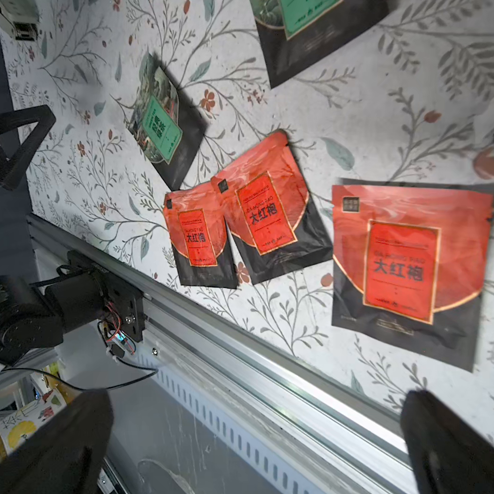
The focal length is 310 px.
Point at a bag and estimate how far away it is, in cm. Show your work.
Pixel: (274, 222)
Opposite edges: (245, 152), (294, 270)
Span in pixels = sqrt((294 - 245)**2 + (270 - 152)**2) = 128 px
Actual span ~ 8.7 cm
Depth = focal length * actual span / span in pixels = 310 * 8.7 / 128 = 21.1 cm
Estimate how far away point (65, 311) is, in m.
0.396
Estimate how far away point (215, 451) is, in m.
0.355
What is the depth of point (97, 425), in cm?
8.9
